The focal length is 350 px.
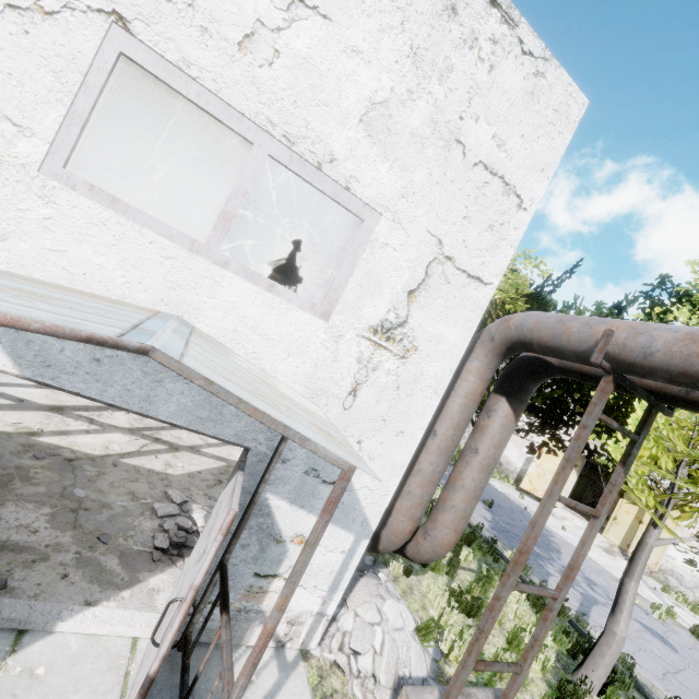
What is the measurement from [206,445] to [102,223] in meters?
6.61

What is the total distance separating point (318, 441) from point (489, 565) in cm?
1034

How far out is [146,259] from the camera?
3105 millimetres

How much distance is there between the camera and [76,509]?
478cm

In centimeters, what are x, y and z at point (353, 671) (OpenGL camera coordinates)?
(5, -411, -446)

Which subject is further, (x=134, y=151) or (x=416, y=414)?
(x=134, y=151)

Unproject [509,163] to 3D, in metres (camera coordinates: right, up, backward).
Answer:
(1.96, 2.28, -4.29)

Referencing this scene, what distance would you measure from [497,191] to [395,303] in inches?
75.1

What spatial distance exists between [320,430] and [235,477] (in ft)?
3.74

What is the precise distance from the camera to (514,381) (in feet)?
18.8

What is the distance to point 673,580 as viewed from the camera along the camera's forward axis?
17.9m

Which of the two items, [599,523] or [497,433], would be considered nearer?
[599,523]

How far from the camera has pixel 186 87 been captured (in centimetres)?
301

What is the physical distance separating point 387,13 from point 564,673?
1075 centimetres

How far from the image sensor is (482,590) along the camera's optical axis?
8.09 m

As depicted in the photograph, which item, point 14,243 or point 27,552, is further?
point 27,552

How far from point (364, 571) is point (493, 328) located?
15.6ft

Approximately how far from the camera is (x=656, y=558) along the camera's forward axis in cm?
1870

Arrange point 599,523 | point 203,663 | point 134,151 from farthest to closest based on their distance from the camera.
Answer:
point 134,151 > point 599,523 > point 203,663

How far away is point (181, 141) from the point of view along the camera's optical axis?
34.1 feet

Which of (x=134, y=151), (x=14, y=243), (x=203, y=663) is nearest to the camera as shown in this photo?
(x=14, y=243)

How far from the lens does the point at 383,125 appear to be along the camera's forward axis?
365 centimetres

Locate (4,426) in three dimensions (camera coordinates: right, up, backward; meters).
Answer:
(-5.60, -1.25, -5.68)
